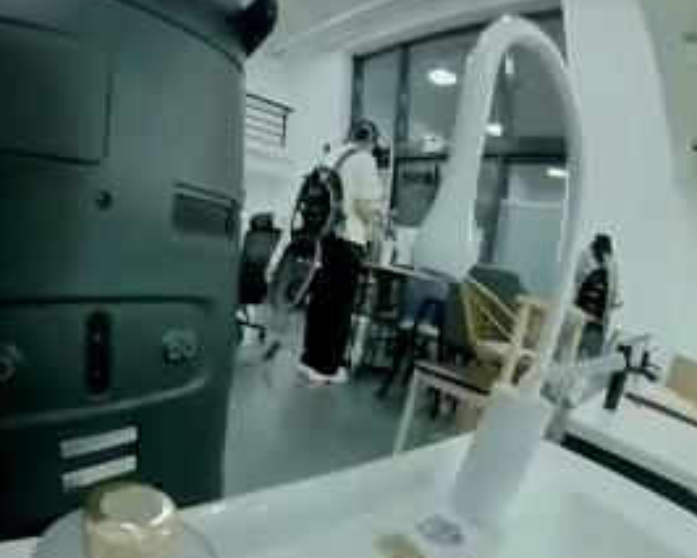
Could you estimate how far the spot at pixel <483, 352> is from the camera?
A) 1.2ft
B) 0.6ft
C) 5.7ft
D) 2.6ft
C)
Tell me how far into the scene the tall black machine seen at <19, 208> sits, measured from the camera.
A) 1.7ft
B) 0.5ft
C) 0.9ft
D) 3.3ft
C)
Pick the nearer of the spot at pixel <255, 318> and the spot at pixel <195, 292>.
A) the spot at pixel <255, 318>
B) the spot at pixel <195, 292>
B)
